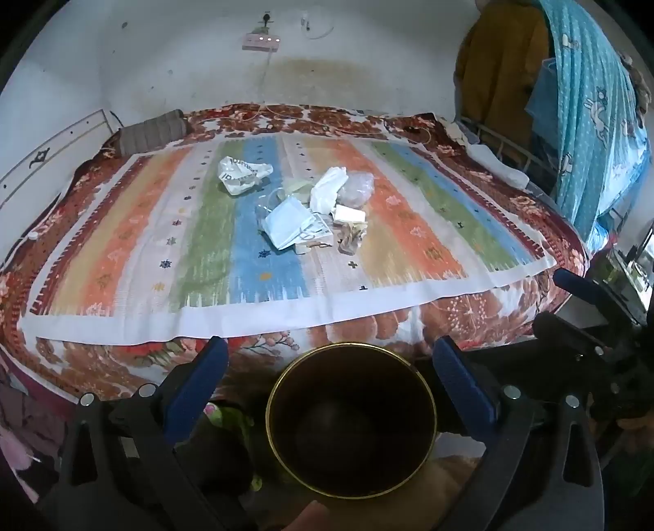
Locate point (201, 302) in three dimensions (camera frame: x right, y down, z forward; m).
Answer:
(-0.193, 0.048, 0.336)

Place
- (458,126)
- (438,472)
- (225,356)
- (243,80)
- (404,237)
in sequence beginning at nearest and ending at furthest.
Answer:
(225,356)
(438,472)
(404,237)
(243,80)
(458,126)

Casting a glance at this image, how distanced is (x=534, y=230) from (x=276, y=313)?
0.81 meters

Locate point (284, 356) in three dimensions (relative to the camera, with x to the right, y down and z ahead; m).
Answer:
(-0.071, 0.131, 0.360)

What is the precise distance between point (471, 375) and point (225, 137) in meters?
1.13

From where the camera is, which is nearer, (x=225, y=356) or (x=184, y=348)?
(x=225, y=356)

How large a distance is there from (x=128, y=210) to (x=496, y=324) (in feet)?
3.11

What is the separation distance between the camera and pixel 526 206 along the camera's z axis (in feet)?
2.36

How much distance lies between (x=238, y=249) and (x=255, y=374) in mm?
219

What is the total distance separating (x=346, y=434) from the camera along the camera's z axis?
0.47 metres

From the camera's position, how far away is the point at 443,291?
0.41 meters

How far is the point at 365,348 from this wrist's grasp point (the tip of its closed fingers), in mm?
276

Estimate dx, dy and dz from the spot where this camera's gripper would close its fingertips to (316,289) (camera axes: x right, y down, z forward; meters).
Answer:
(-0.022, -0.005, 0.251)

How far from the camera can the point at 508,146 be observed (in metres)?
0.94

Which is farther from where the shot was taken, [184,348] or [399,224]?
[399,224]

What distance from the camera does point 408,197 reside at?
658 millimetres

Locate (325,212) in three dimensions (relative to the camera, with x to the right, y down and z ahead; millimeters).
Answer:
(-11, -124, 531)

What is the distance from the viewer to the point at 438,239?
0.53 metres

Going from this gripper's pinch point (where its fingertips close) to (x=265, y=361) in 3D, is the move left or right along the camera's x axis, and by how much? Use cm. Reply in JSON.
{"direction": "left", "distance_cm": 10.0}

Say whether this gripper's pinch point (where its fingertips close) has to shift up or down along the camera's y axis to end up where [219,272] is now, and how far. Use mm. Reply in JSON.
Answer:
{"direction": "up", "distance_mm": 31}

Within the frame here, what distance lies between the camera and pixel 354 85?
109.1 centimetres

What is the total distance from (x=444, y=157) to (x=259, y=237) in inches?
39.80

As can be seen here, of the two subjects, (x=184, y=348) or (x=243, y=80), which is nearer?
(x=184, y=348)

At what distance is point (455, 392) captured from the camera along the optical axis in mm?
84

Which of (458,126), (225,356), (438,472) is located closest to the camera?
(225,356)

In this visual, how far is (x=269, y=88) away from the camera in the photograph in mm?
1036

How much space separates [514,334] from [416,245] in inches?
15.49
